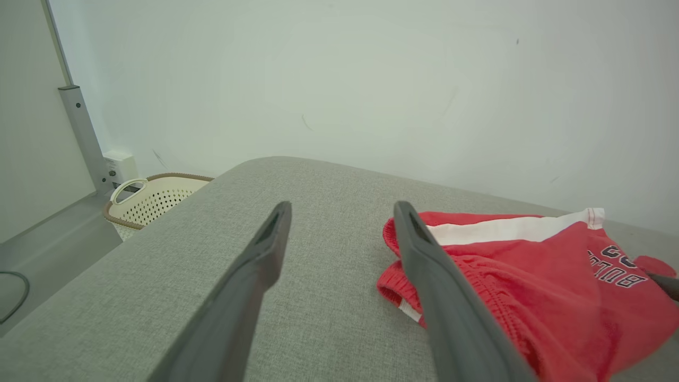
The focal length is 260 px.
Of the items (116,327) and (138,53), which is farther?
(138,53)

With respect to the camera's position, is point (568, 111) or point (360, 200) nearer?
point (360, 200)

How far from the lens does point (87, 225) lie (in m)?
0.682

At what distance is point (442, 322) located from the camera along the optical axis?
0.205 ft

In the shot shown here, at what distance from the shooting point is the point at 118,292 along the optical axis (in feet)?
0.649

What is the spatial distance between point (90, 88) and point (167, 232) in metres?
0.721

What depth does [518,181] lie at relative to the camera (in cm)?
52.6

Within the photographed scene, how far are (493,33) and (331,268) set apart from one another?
0.487 metres

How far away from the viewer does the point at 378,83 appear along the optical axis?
0.505 m

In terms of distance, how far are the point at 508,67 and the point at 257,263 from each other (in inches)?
21.86

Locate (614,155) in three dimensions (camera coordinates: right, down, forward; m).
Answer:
(0.528, -0.089, 0.461)

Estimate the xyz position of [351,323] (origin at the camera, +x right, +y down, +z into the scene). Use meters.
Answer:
(0.010, 0.090, 0.188)

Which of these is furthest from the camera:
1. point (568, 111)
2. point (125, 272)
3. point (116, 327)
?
point (568, 111)

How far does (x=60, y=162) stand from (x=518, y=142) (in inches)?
41.92

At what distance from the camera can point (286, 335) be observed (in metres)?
0.177

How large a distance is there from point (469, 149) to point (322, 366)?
0.502 metres

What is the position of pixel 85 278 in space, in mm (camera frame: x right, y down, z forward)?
(-218, 67, 212)

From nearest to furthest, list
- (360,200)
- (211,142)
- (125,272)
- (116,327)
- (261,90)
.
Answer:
(116,327) → (125,272) → (360,200) → (261,90) → (211,142)

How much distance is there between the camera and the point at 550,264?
22.7 centimetres

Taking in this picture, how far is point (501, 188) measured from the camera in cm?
54.1

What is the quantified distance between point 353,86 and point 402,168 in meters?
0.203

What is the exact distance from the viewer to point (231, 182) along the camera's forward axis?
0.357 meters
